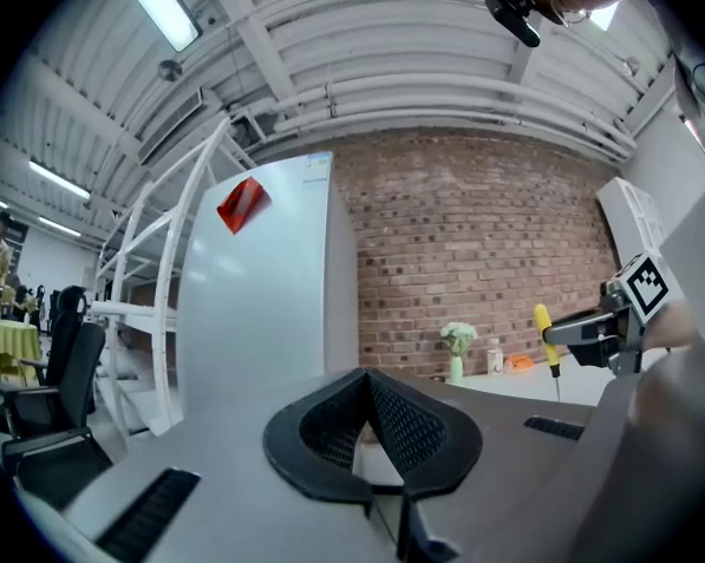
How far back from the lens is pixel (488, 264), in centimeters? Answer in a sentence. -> The distance between the lens and pixel (488, 264) is 83.2 centimeters.
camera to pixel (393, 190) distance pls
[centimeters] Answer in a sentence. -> The camera sees pixel (393, 190) at a depth of 103.9 centimeters.
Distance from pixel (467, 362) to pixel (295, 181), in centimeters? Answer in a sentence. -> Between pixel (295, 181) and pixel (467, 362), the distance is 105.9 centimeters.
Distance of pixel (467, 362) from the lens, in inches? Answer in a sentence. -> From where the picture was taken, pixel (467, 362) is about 30.2 inches away.
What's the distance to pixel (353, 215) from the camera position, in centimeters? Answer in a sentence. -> Relative to the camera, pixel (353, 215) sits at a depth of 106.3 centimeters.
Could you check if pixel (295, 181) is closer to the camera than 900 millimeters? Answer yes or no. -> yes
